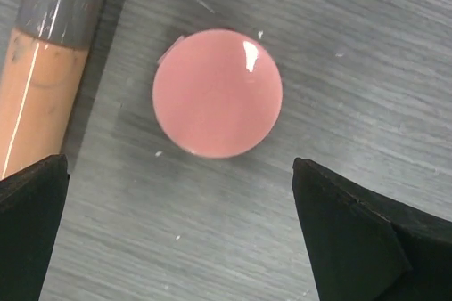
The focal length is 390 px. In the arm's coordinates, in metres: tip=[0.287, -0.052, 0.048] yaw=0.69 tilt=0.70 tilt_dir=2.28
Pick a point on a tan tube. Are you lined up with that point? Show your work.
Tan tube: at (44, 82)
Where the gripper would land if lowered vertically: (180, 152)
Offset right in the picture ≈ -0.053 m
Offset up in the picture ≈ 0.031 m
Picture right, in the arm's axes = (cos(yaw), sin(yaw)) = (cos(0.69), sin(0.69)) = (0.771, 0.637)
Picture up, in the arm's axes = (-sin(yaw), cos(yaw)) = (-0.637, 0.771)
Move = offset right * picture right + offset up * picture up = -0.053 * (0.771, 0.637) + 0.031 * (-0.637, 0.771) = (-0.061, -0.010) m
New position = tip + move = (0.287, -0.052) + (-0.061, -0.010) = (0.226, -0.062) m
Distance to move = sqrt((-0.061)^2 + (-0.010)^2) = 0.062 m
Lined up (within 0.02 m)? 0.062 >= 0.02, so no
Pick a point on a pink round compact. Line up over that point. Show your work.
Pink round compact: at (219, 93)
Where the gripper would land if lowered vertically: (180, 152)
Offset right in the picture ≈ 0.017 m
Offset up in the picture ≈ 0.026 m
Picture right, in the arm's axes = (cos(yaw), sin(yaw)) = (cos(0.69), sin(0.69)) = (0.771, 0.637)
Picture up, in the arm's axes = (-sin(yaw), cos(yaw)) = (-0.637, 0.771)
Move = offset right * picture right + offset up * picture up = 0.017 * (0.771, 0.637) + 0.026 * (-0.637, 0.771) = (-0.003, 0.031) m
New position = tip + move = (0.287, -0.052) + (-0.003, 0.031) = (0.284, -0.021) m
Distance to move = sqrt((-0.003)^2 + 0.031^2) = 0.031 m
Lined up before moving (within 0.02 m)? 0.031 >= 0.02, so no
